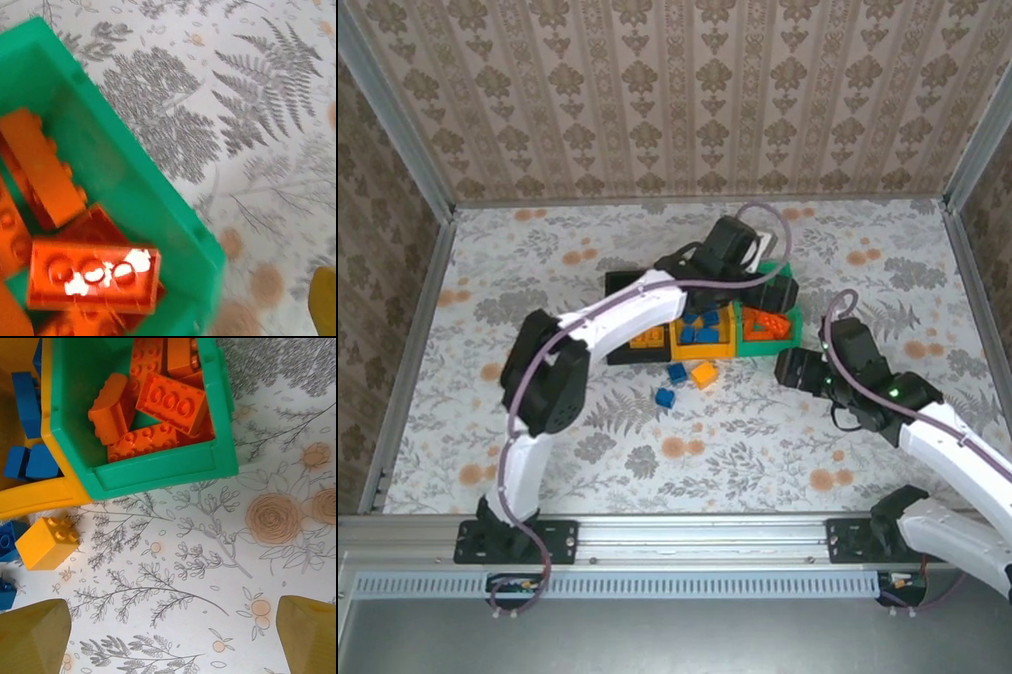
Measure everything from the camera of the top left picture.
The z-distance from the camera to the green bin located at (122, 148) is 16.8 cm.
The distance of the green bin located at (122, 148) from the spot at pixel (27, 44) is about 6.3 cm.
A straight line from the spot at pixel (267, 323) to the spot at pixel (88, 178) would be 16.3 cm long.
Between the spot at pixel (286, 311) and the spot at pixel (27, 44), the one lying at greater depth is the spot at pixel (286, 311).
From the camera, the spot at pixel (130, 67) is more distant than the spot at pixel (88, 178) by 6.6 cm.
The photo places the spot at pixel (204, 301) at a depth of 19.8 cm.
